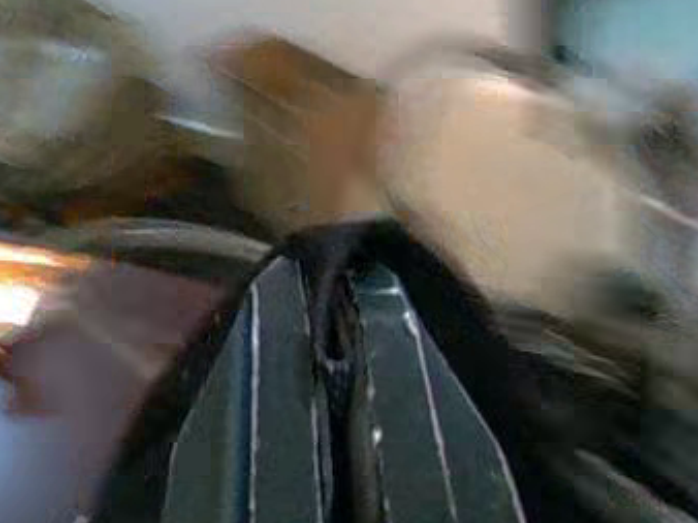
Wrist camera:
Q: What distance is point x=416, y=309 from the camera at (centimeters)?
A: 10 cm
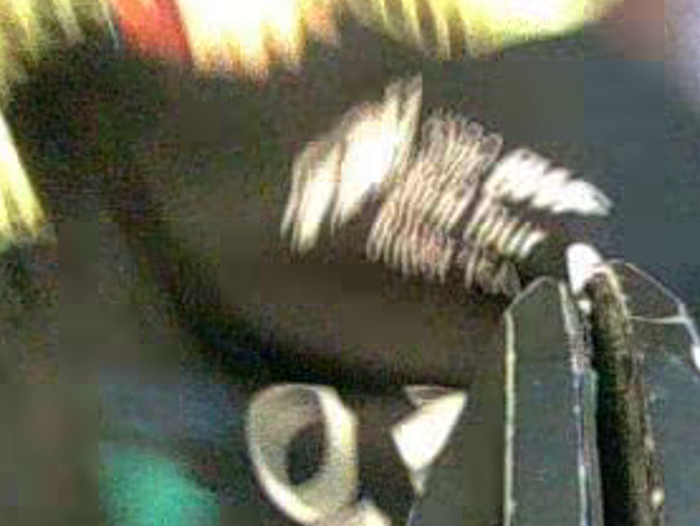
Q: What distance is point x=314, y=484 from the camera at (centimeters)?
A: 12 cm
